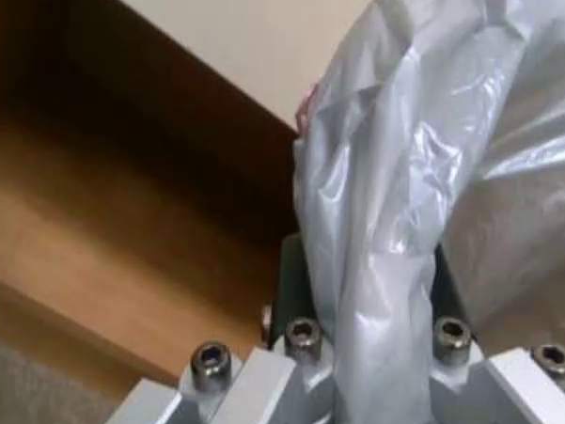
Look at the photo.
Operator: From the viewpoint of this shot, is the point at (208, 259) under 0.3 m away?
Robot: Nope
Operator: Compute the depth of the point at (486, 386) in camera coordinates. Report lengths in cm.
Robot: 8.5
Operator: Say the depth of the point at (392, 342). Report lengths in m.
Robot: 0.093
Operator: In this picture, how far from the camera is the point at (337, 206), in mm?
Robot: 105
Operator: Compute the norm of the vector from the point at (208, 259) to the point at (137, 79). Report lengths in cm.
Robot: 21.6
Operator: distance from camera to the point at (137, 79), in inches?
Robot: 23.7
